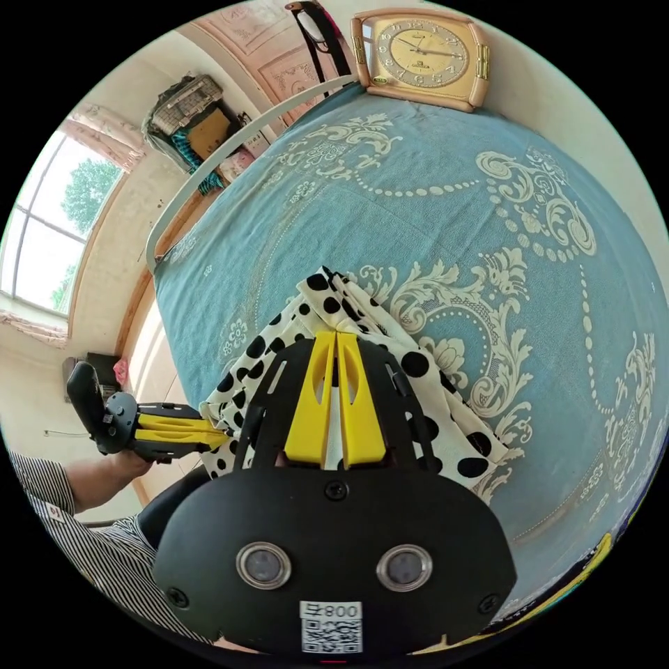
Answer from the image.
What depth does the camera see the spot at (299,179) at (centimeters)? 32.2 centimeters.
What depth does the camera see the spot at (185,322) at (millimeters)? 352 millimeters.
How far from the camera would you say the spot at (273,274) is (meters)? 0.291 meters.
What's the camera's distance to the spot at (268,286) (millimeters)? 289 millimeters.
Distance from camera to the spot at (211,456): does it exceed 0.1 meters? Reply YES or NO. YES.
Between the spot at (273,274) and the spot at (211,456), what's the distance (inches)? 11.7 inches.
